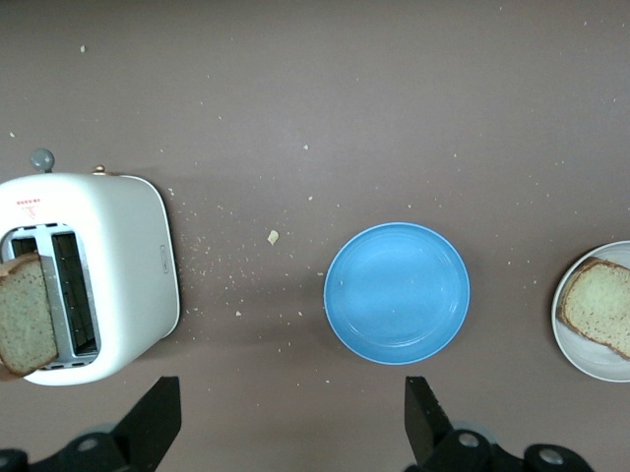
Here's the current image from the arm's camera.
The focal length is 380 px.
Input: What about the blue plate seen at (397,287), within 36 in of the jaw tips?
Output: Yes
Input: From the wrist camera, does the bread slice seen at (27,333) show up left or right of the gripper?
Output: Left
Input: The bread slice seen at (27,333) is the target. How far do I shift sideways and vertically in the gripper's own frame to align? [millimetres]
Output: Left 267 mm, down 44 mm
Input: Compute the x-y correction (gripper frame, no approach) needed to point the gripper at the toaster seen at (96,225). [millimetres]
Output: Left 212 mm, up 58 mm
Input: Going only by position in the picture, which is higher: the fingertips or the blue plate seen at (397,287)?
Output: The blue plate seen at (397,287)
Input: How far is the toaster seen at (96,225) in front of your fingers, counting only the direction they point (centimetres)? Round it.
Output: 22 cm
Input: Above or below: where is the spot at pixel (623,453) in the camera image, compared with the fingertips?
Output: Below
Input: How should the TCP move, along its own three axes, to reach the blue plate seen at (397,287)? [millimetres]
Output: Right 120 mm, down 37 mm, forward 371 mm
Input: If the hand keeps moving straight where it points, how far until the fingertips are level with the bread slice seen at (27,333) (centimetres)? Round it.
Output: 19 cm
